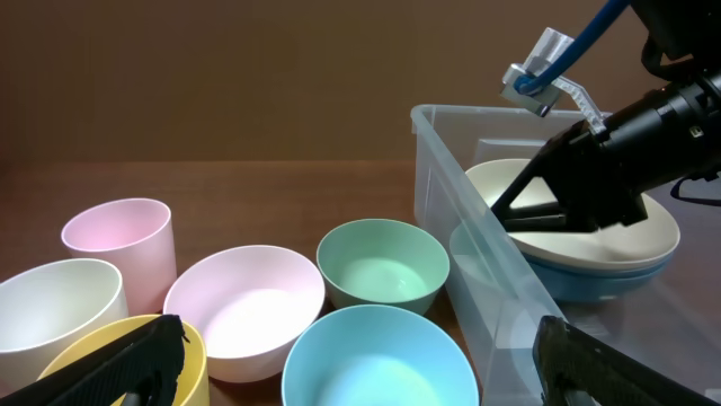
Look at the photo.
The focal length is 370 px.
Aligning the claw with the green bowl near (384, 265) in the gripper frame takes 2.4 centimeters right and 15.3 centimeters down.
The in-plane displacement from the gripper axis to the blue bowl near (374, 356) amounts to 1.0 centimeters right and 15.4 centimeters down.
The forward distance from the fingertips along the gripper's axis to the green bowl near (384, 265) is 24.4 centimeters.
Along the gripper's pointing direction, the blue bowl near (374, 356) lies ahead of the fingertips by 12.7 centimeters.
